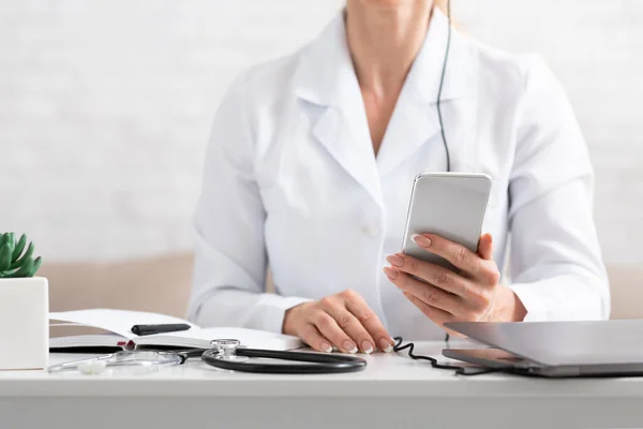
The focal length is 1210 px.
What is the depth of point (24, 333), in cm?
102.4
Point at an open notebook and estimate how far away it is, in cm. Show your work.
Position in the image: (169, 339)
Edge pixels: (51, 326), (300, 343)
Size in pixels = √((300 − 51)² + (343 − 326)²) = 250 px
Actual size ≈ 24.5 cm
Distance from the camera = focal length × actual size / size in pixels = 1210 × 24.5 / 250 = 118.6 cm
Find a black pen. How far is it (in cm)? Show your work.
Position in the image: (159, 328)
Edge pixels: (132, 330), (190, 326)
Size in pixels = √((190 − 132)² + (330 − 326)²) = 58 px
Actual size ≈ 5.7 cm
Distance from the camera = focal length × actual size / size in pixels = 1210 × 5.7 / 58 = 118.9 cm
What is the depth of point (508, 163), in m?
1.594
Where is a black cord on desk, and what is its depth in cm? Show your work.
Position in the image: (437, 364)
Edge pixels: (393, 345), (496, 371)
Size in pixels = √((496 − 393)² + (371 − 345)²) = 106 px
Actual size ≈ 8.7 cm
Distance from the camera = focal length × actual size / size in pixels = 1210 × 8.7 / 106 = 99.3 cm
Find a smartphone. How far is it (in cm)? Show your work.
Position in the image: (446, 211)
Edge pixels: (407, 254), (480, 174)
Size in pixels = √((480 − 407)² + (254 − 174)²) = 108 px
Actual size ≈ 10.1 cm
Distance from the camera = focal length × actual size / size in pixels = 1210 × 10.1 / 108 = 113.2 cm
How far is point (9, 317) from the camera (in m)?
1.020
